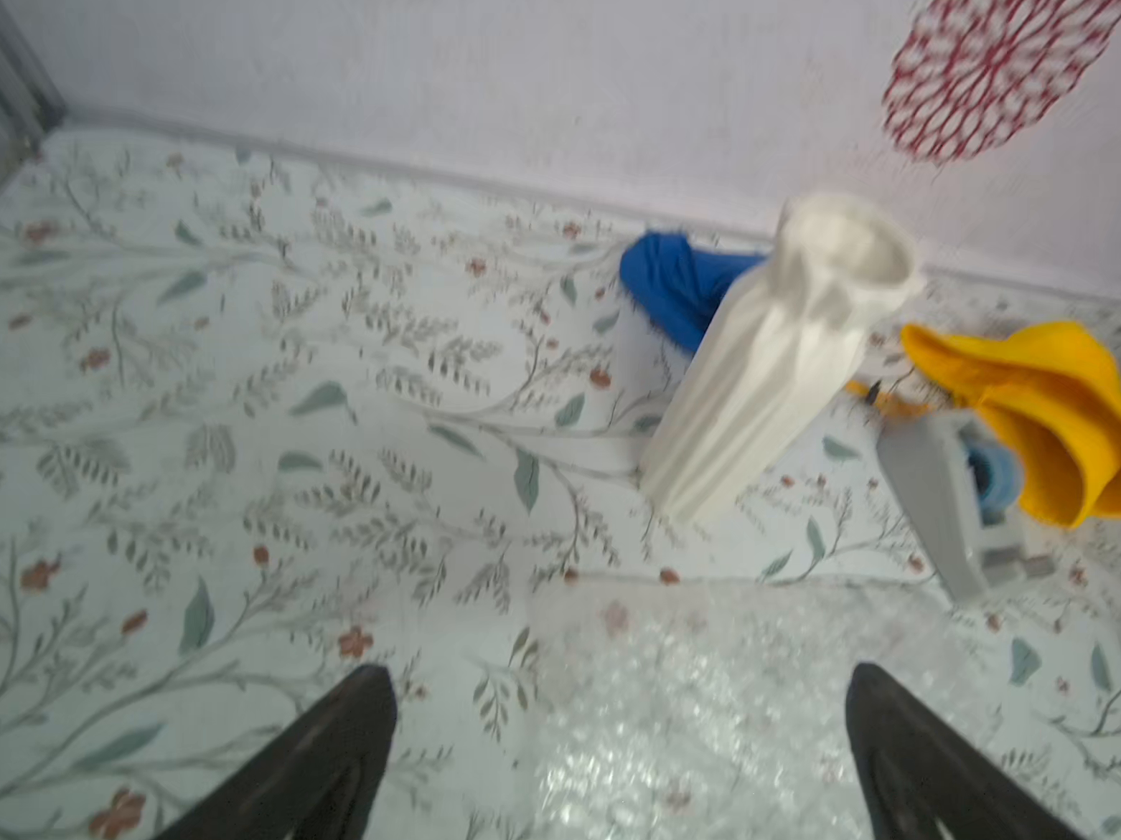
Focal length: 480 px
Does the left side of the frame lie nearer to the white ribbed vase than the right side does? No
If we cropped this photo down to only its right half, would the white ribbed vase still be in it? Yes
